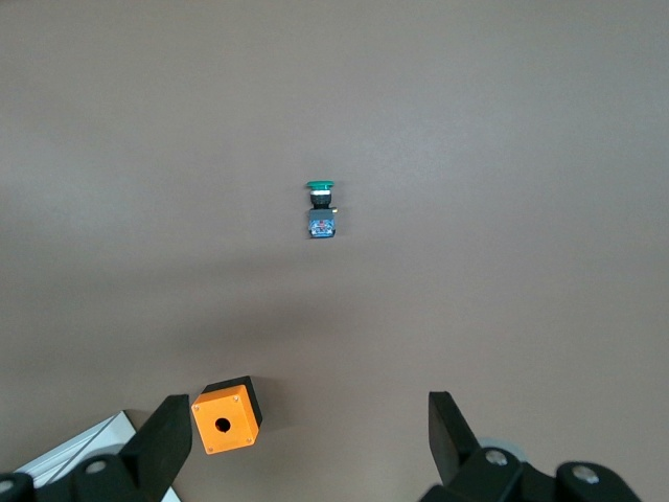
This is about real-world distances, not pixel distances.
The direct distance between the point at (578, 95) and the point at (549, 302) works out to 29.2 cm.
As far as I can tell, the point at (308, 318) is 60.8 cm from the camera.
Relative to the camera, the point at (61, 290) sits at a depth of 61.3 cm.
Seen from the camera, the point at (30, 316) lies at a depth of 62.1 cm.
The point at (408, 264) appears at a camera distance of 59.1 cm.
